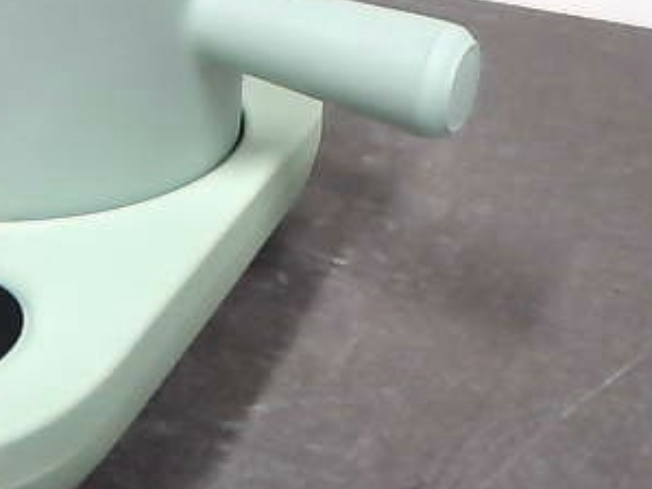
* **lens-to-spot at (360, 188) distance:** 453 millimetres
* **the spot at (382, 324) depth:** 361 millimetres
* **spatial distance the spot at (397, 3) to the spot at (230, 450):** 462 millimetres
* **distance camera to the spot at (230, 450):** 298 millimetres
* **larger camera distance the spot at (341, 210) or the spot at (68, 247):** the spot at (341, 210)
